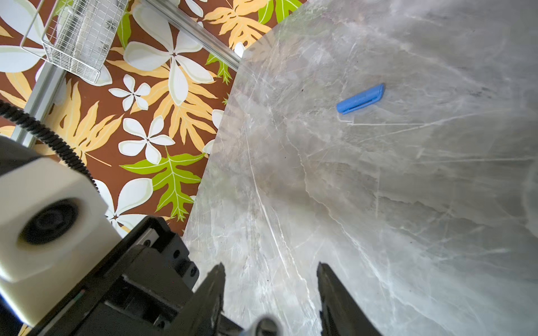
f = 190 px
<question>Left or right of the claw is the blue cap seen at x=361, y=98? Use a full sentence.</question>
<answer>To bring the tool in line with the blue cap seen at x=361, y=98, nudge it right.</answer>
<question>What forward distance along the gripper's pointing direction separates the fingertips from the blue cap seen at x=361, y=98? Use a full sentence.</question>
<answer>Depth-wise, along the approach, the blue cap seen at x=361, y=98 lies in front of the fingers by 18.7 centimetres.</answer>
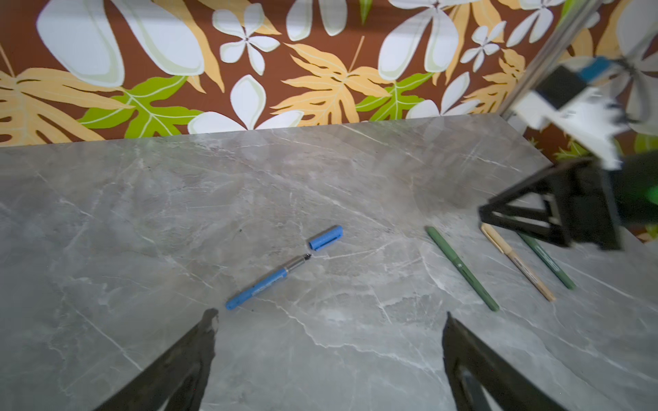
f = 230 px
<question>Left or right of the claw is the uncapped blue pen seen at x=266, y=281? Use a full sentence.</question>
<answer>To bring the tool in line with the uncapped blue pen seen at x=266, y=281, nudge it left.</answer>
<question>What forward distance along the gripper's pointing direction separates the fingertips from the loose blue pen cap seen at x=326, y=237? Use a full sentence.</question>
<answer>Depth-wise, along the approach, the loose blue pen cap seen at x=326, y=237 lies in front of the fingers by 22.5 centimetres.</answer>
